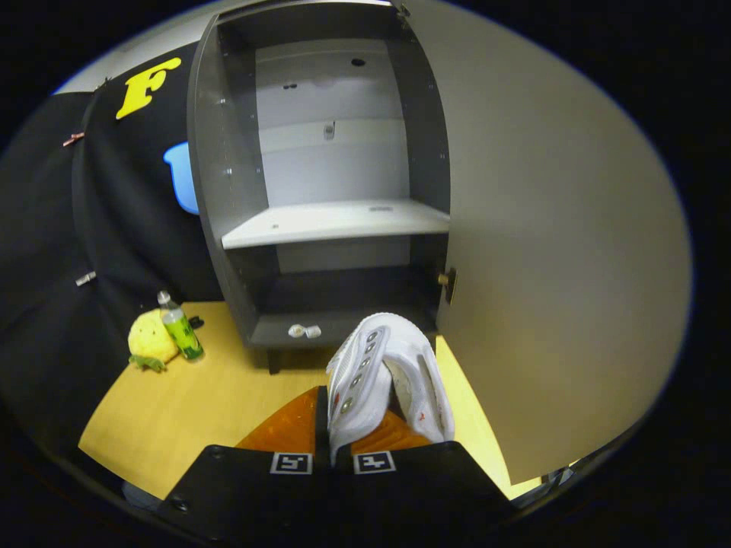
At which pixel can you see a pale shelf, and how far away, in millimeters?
(334, 223), 352 millimeters

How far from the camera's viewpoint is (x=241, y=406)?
366 millimetres

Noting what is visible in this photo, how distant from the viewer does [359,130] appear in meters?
0.487

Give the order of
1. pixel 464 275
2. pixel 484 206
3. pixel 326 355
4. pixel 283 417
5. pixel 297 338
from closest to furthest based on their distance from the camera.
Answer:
pixel 283 417, pixel 484 206, pixel 464 275, pixel 297 338, pixel 326 355

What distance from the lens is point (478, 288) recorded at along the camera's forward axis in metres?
0.284

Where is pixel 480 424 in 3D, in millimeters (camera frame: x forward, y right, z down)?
(312, 205, 281)

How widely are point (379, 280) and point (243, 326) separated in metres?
0.321

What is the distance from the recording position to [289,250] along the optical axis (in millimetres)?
617

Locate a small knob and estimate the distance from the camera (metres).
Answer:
(445,280), 0.361 metres

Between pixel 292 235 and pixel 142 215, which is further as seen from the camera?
pixel 142 215

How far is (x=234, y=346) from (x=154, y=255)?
47.0cm

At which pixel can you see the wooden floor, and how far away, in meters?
(205, 403), 0.358 meters

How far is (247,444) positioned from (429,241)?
44.6 cm

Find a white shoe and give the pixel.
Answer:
(385, 374)

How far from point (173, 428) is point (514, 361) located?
1.889ft

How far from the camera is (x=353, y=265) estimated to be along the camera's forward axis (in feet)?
2.134

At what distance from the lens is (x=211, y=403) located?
36.0 cm

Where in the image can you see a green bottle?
[179, 327]

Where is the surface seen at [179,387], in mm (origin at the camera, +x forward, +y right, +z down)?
(385, -407, 292)

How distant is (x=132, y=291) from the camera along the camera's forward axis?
61.4 cm

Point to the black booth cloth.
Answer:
(61, 250)

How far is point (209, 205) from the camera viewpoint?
282 mm

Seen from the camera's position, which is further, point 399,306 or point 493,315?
point 399,306
